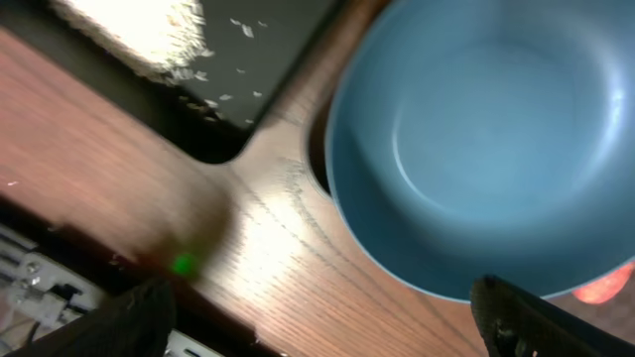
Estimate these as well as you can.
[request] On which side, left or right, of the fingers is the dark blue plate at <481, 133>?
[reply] right
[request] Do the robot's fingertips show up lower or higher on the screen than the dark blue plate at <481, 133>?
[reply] lower
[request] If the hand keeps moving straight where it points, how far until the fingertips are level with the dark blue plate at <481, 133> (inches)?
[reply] 5.3 in
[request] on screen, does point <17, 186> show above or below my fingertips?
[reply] above
